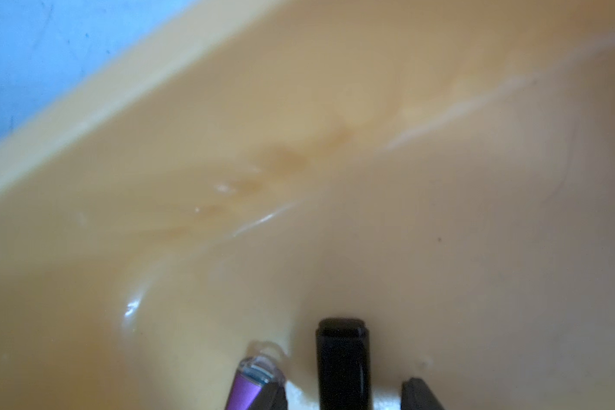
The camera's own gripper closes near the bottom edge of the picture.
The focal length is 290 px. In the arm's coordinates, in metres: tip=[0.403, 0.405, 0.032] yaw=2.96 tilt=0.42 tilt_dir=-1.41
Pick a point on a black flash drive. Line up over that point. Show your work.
Black flash drive: at (344, 379)
Going straight down, the gripper lands at: (343, 397)
Error right in the image ≈ 0.000 m
Error up in the image ≈ 0.006 m
Image right, in the arm's axes = (cos(yaw), sin(yaw)) = (cos(2.96), sin(2.96)) = (-0.984, 0.181)
Image up, in the arm's axes = (-sin(yaw), cos(yaw)) = (-0.181, -0.984)
Move = error right · image right + error up · image up = 0.000 · (-0.984, 0.181) + 0.006 · (-0.181, -0.984) = (-0.001, -0.006) m
Target = tip + move = (0.403, 0.405) + (-0.001, -0.006) = (0.402, 0.399) m
Distance to move = √((-0.001)² + (-0.006)²) = 0.006 m
Lined up to begin with (within 0.02 m)? 0.006 < 0.02, so yes
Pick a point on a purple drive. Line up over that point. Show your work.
Purple drive: at (258, 370)
Going straight down, the gripper lands at: (343, 397)
Error right in the image ≈ -0.031 m
Error up in the image ≈ 0.004 m
Image right, in the arm's axes = (cos(yaw), sin(yaw)) = (cos(2.96), sin(2.96)) = (-0.984, 0.181)
Image up, in the arm's axes = (-sin(yaw), cos(yaw)) = (-0.181, -0.984)
Move = error right · image right + error up · image up = -0.031 · (-0.984, 0.181) + 0.004 · (-0.181, -0.984) = (0.030, -0.010) m
Target = tip + move = (0.403, 0.405) + (0.030, -0.010) = (0.433, 0.395) m
Distance to move = √(0.030² + (-0.010)²) = 0.032 m
Lined up to begin with (within 0.02 m)? 0.032 ≥ 0.02, so no
